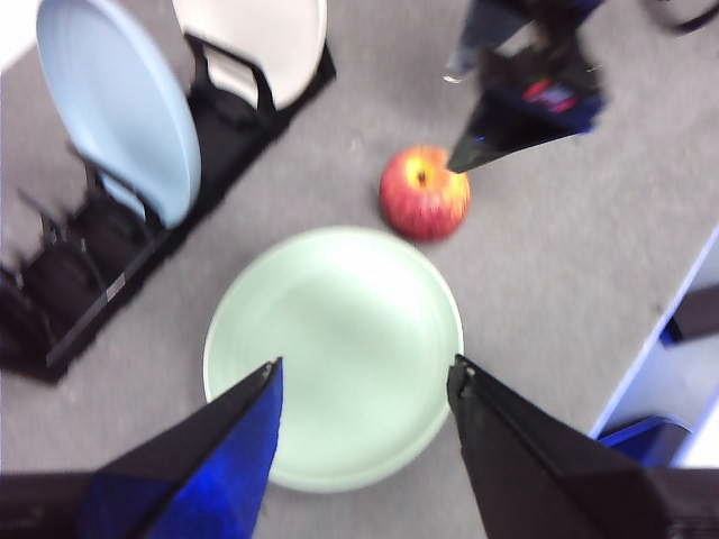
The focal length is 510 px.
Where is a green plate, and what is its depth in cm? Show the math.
Position in the image: (357, 313)
Edges: (261, 257), (416, 453)
Apparent span = sqrt((416 - 261)^2 + (453 - 257)^2) = 250 px
Actual span ≈ 19.9 cm
Depth = focal length * actual span / apparent span = 510 * 19.9 / 250 = 40.6 cm
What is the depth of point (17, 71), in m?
0.653
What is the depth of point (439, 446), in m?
0.364
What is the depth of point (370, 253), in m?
0.421
